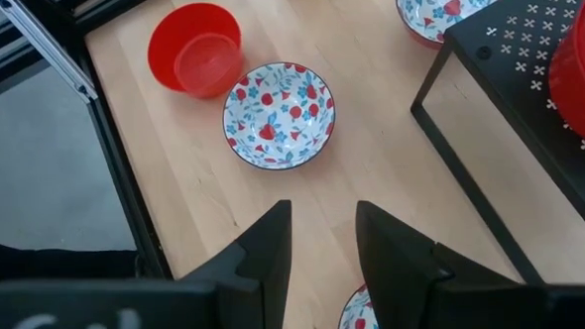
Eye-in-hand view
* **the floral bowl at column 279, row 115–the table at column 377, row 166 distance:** 13.1 centimeters
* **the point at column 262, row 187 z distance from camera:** 38.3 centimeters
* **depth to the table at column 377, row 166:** 36.7 centimeters
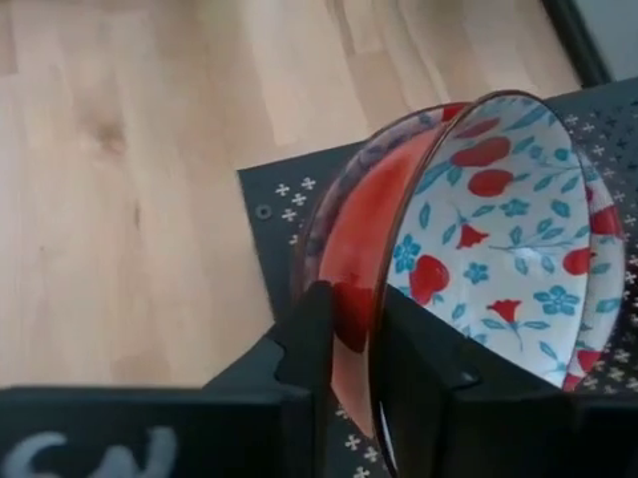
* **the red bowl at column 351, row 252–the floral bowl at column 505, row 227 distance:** 9.2 centimeters
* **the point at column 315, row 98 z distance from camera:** 44.7 centimeters
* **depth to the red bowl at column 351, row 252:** 10.6 centimeters
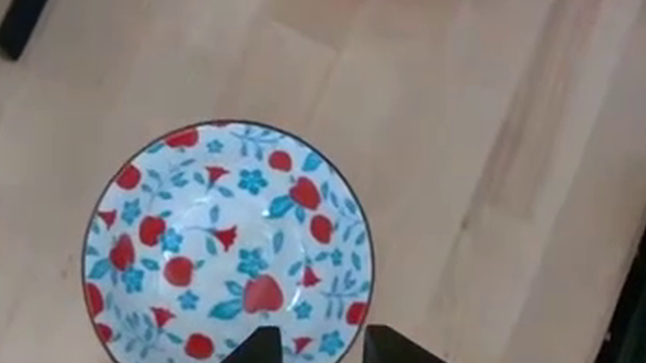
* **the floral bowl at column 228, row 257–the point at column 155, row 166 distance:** 6.2 centimeters
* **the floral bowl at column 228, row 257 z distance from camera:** 28.9 centimeters
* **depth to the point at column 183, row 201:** 28.1 centimeters
